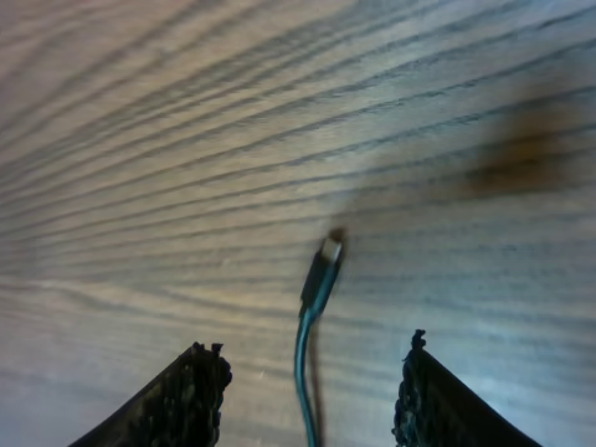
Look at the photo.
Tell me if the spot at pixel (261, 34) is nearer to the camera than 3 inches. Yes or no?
No
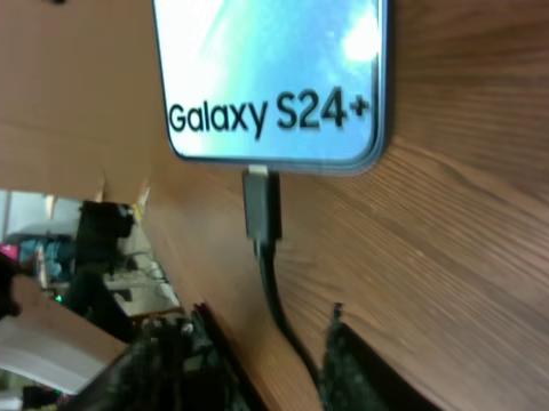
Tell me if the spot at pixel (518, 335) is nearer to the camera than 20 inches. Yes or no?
Yes
